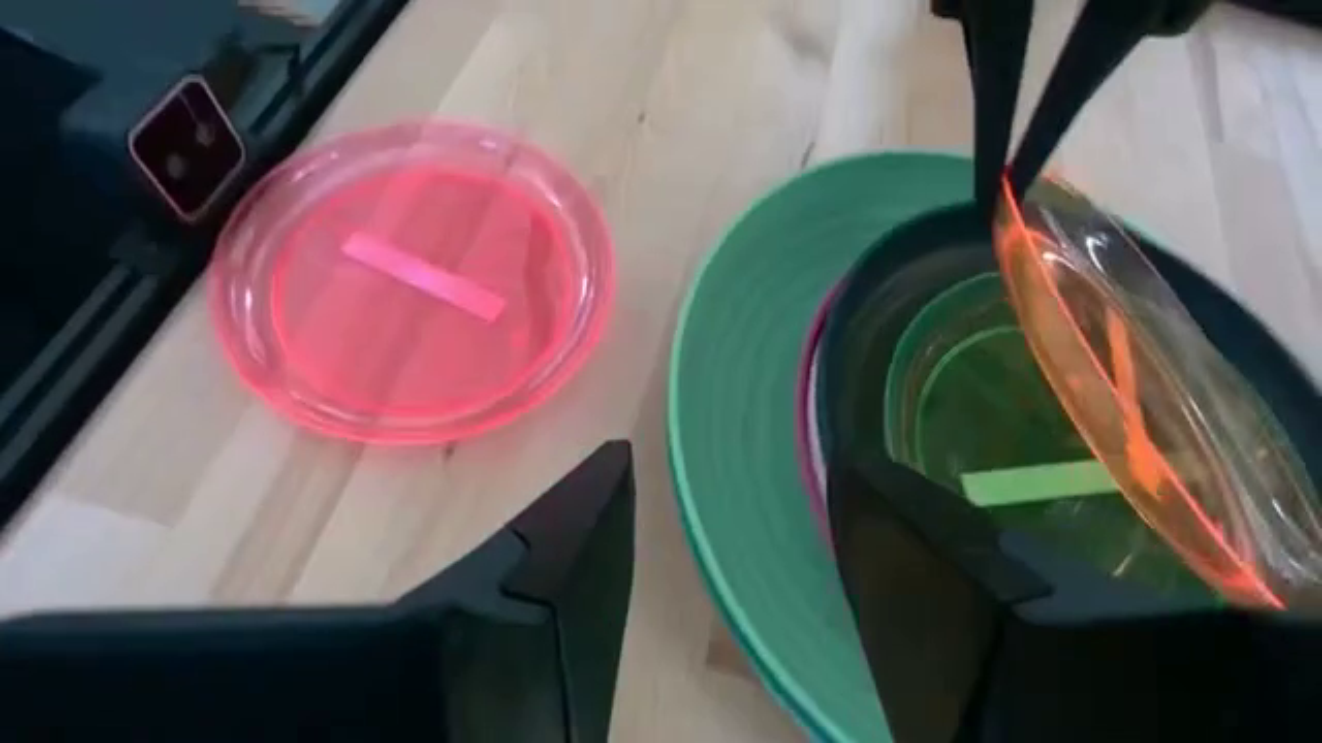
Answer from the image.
I'd like to know the width of the pink-red plate.

16.3 cm.

How far away from the viewer does the pink-red plate sit?

28.3 cm.

